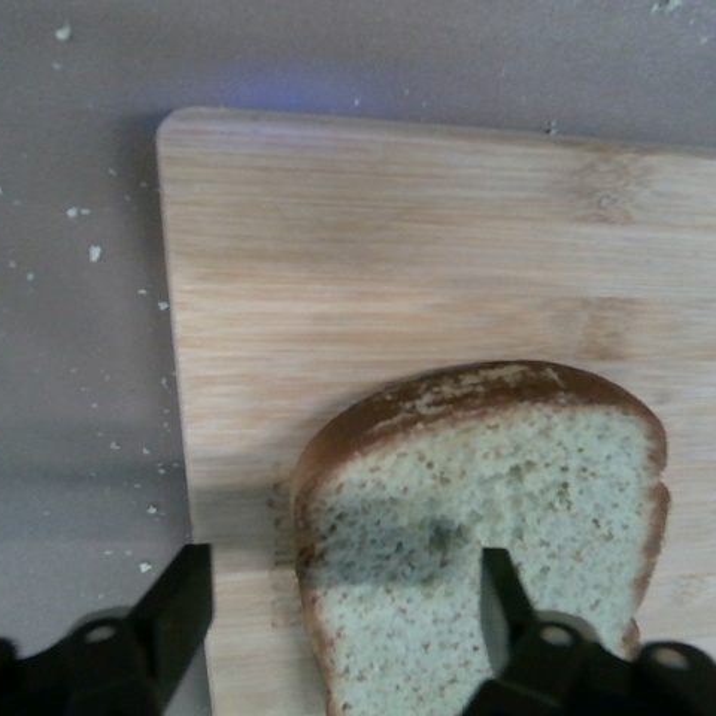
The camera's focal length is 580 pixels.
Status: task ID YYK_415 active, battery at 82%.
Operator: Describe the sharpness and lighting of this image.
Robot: The image is slightly soft and grainy, with muted lighting and some shadows.
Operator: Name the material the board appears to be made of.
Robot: Light wood, possibly bamboo
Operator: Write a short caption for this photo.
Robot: A slice of bread rests on a cutting board between dark gripper fingers, with crumbs scattered nearby.
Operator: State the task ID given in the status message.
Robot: The task ID is YYK_415.
Operator: Is the wooden cutting board at pixel 431,240 inside 7 cm of the manipulator's finger tips? Return JSON.
Robot: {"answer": false}
